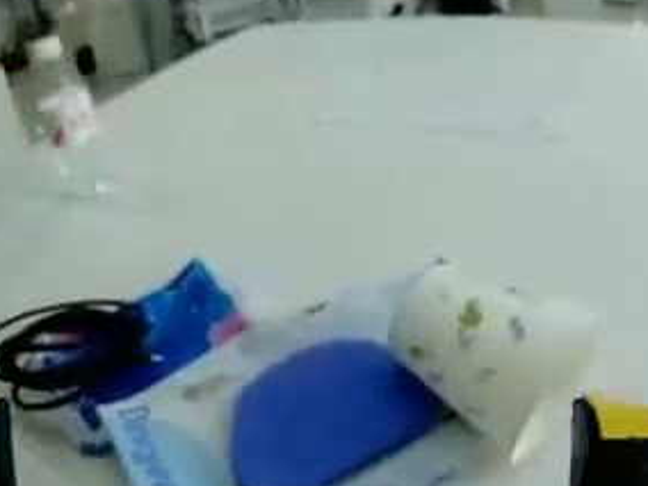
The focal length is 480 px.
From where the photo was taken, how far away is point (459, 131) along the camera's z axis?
1.575 feet

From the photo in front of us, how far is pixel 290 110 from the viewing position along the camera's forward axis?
597 mm

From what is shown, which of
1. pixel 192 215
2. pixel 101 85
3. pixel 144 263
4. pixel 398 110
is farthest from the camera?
pixel 101 85

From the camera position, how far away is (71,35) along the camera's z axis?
13.488ft

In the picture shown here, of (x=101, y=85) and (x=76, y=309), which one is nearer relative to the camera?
(x=76, y=309)

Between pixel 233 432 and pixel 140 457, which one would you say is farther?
pixel 233 432

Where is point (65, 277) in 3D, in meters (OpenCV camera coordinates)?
(-0.215, 0.033, 0.364)

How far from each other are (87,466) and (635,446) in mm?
248

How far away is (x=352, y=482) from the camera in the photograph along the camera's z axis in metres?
0.197

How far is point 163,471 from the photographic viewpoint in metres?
0.196

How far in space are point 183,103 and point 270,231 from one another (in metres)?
0.412

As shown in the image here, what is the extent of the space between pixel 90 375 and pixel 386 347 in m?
0.160

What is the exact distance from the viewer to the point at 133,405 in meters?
0.224

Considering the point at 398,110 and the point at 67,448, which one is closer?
the point at 67,448

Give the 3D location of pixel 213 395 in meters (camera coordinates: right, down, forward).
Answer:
(-0.055, 0.080, 0.237)

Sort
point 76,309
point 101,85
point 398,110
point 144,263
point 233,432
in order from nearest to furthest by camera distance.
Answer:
point 233,432, point 76,309, point 144,263, point 398,110, point 101,85

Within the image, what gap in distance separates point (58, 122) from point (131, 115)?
28.1cm

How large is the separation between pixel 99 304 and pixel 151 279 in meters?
0.047

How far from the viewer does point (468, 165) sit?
1.385ft

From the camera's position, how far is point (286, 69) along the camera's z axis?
2.507 ft

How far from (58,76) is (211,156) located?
18.9cm

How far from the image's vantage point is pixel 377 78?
25.87 inches

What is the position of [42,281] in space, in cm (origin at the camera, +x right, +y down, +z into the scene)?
(-23.8, 3.8, 36.3)
